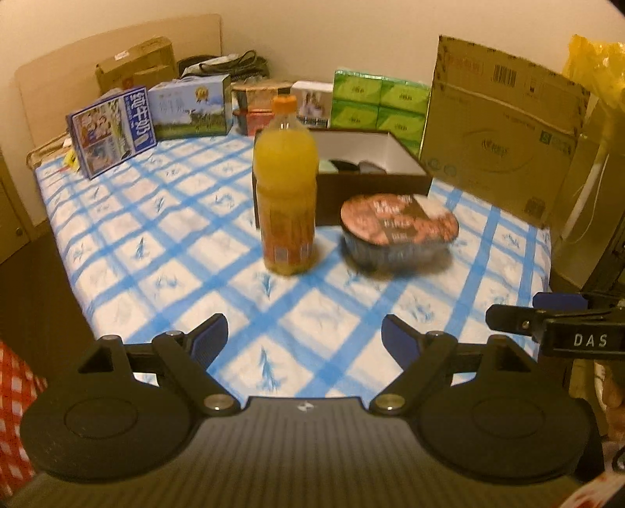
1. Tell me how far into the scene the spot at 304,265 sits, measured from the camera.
47.9 cm.
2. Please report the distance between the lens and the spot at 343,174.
49.3 cm.
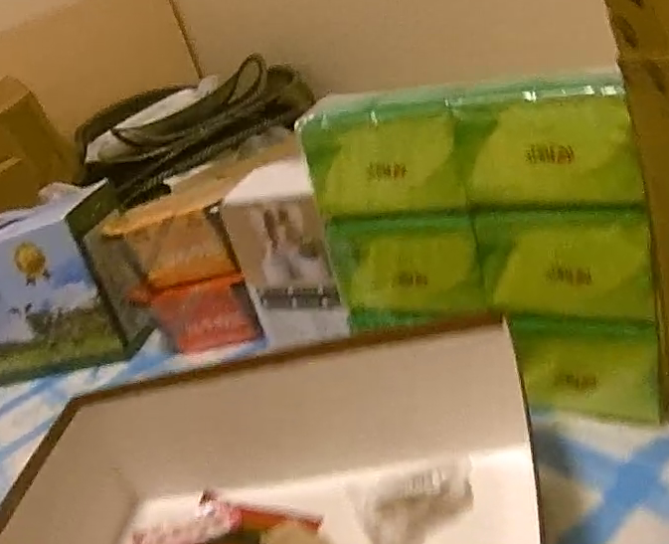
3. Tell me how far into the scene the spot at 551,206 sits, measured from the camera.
50.6 cm.
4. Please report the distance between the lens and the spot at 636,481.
46.4 cm.
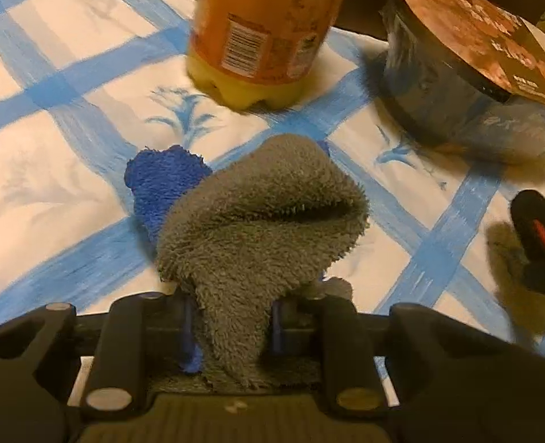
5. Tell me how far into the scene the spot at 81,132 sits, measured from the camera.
21.8 cm.
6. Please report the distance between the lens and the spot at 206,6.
22.2 cm.
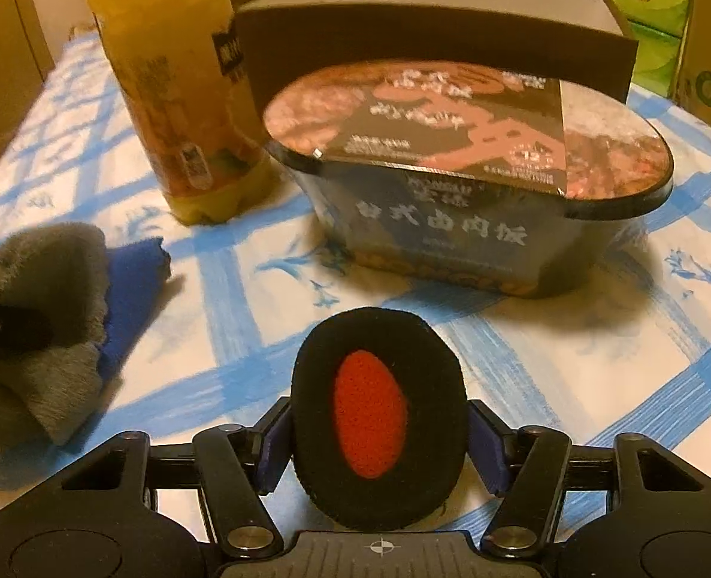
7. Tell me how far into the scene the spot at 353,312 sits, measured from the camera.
16.2 cm.
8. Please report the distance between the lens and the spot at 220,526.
6.0 cm.
